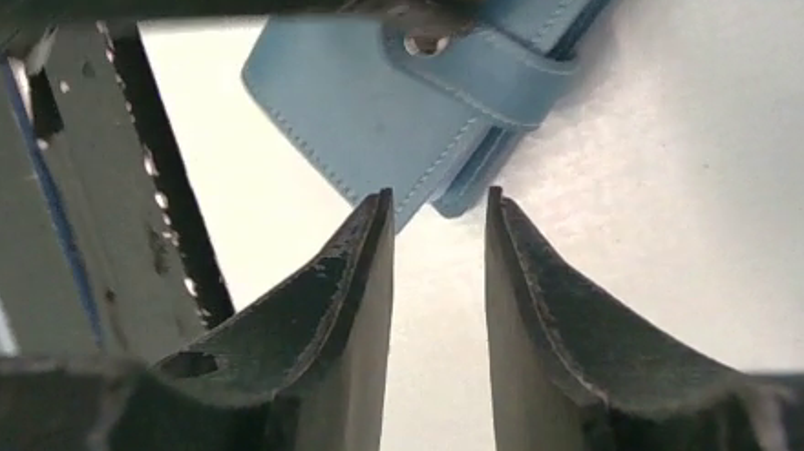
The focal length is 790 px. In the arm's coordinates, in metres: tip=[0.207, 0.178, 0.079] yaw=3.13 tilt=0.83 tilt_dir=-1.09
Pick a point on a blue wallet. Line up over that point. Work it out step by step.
Blue wallet: at (402, 114)
Going straight down, the gripper lands at: (561, 142)
Gap right in the picture ≈ -0.035 m
Gap up in the picture ≈ 0.009 m
Picture right, in the arm's axes = (cos(yaw), sin(yaw)) = (cos(3.13), sin(3.13)) = (-1.000, 0.012)
Picture up, in the arm's axes = (-sin(yaw), cos(yaw)) = (-0.012, -1.000)
Move = gap right × picture right + gap up × picture up = -0.035 × (-1.000, 0.012) + 0.009 × (-0.012, -1.000) = (0.035, -0.009) m
Target = tip + move = (0.207, 0.178) + (0.035, -0.009) = (0.242, 0.169) m
Length of the move = √(0.035² + (-0.009)²) = 0.036 m
Lined up already (within 0.02 m)? 0.036 ≥ 0.02, so no
